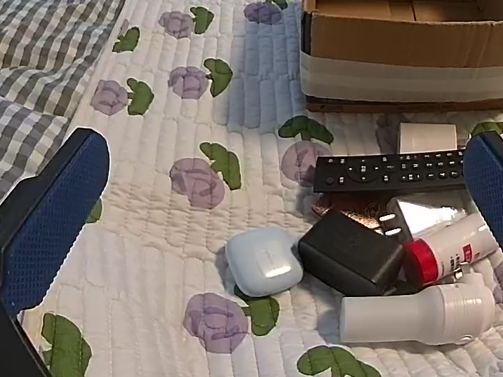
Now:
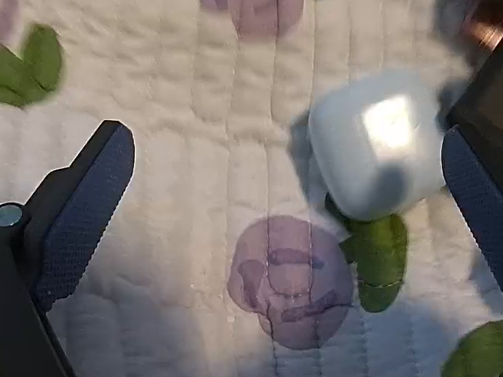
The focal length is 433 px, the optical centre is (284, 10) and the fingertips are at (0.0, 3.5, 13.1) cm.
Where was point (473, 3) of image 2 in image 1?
[318, 195]
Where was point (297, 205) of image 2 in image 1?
[219, 289]
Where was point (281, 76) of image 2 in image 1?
[212, 227]
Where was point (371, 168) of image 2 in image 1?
[257, 271]
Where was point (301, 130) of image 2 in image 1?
[221, 254]
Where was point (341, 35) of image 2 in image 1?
[244, 210]
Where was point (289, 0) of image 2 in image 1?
[217, 191]
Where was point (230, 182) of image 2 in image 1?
[184, 275]
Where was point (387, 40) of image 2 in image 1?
[269, 214]
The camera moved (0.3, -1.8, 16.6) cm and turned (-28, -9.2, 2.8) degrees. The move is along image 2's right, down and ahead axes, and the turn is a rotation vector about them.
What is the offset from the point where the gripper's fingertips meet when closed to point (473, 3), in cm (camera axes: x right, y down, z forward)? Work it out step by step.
In image 1: (318, 195)
Lens distortion: too large to triangulate
Estimated depth ≈ 16.0 cm
Right of the camera ≈ 7.5 cm
Down from the camera ≈ -0.3 cm
Offset = (right, down, depth) - fingertips = (7.5, -0.3, 16.0) - (0.0, 3.5, 13.1) = (7.5, -3.8, 2.9) cm
Between the fingers? no
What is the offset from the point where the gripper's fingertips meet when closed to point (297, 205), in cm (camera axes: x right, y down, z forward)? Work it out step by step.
In image 1: (219, 289)
Lens distortion: too large to triangulate
Estimated depth ≈ 14.0 cm
Right of the camera ≈ 0.4 cm
Down from the camera ≈ 6.8 cm
Offset = (right, down, depth) - fingertips = (0.4, 6.8, 14.0) - (0.0, 3.5, 13.1) = (0.4, 3.3, 0.9) cm
Between the fingers? no
